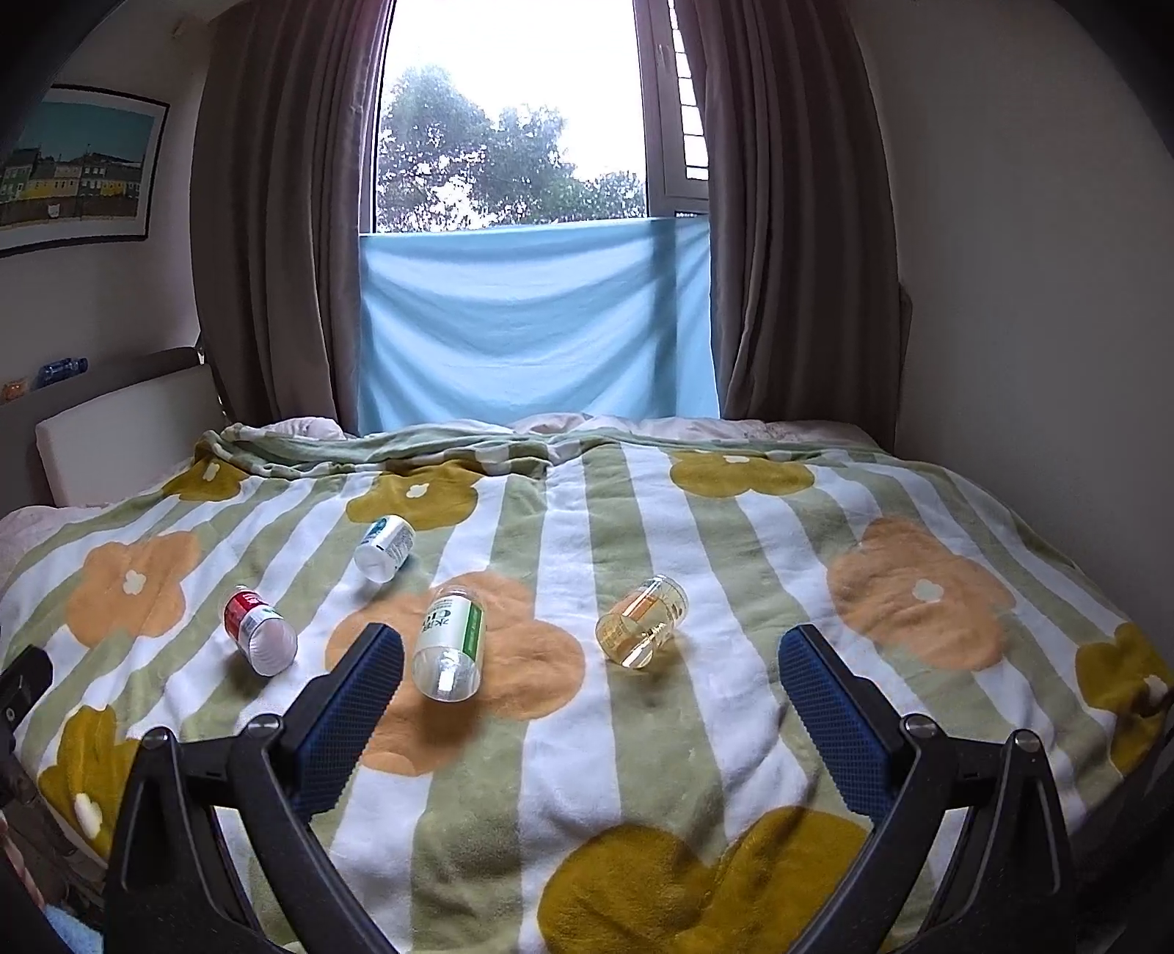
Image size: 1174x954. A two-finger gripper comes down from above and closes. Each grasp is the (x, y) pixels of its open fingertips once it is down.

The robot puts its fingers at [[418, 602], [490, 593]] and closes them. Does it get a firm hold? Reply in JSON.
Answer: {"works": false, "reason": "misses"}

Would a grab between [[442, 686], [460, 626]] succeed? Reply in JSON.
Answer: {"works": false, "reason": "finger_hits_object"}

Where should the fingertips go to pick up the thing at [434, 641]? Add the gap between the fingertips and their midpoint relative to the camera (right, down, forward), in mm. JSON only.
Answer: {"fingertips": [[409, 663], [494, 644]], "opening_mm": 80, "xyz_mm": [-123, 138, 370]}

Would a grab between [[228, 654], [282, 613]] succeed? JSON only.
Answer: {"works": true}

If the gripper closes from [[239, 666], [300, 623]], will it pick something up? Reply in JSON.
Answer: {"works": true}

